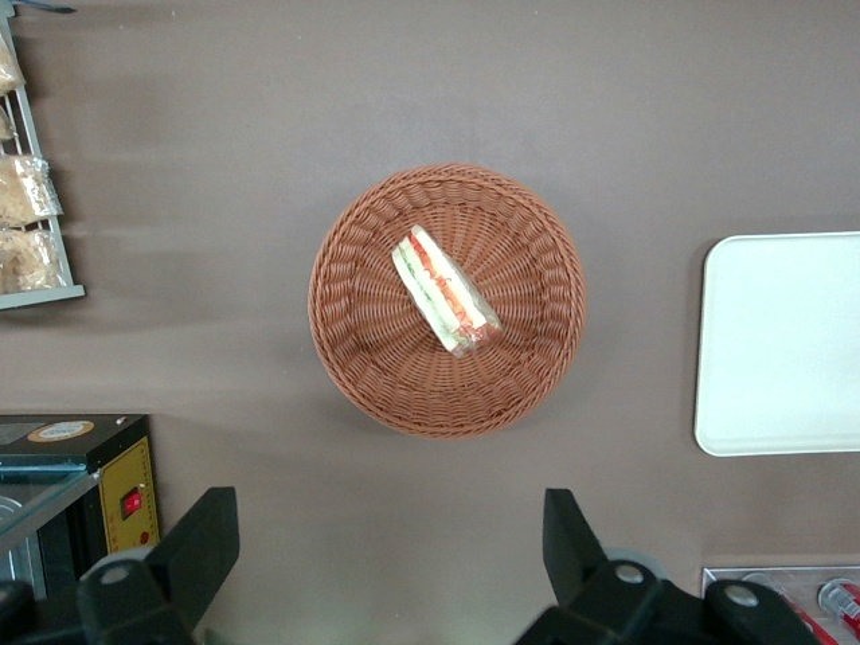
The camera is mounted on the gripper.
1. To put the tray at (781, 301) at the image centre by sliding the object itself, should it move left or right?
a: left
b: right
a
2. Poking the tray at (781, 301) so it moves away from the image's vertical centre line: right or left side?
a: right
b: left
b
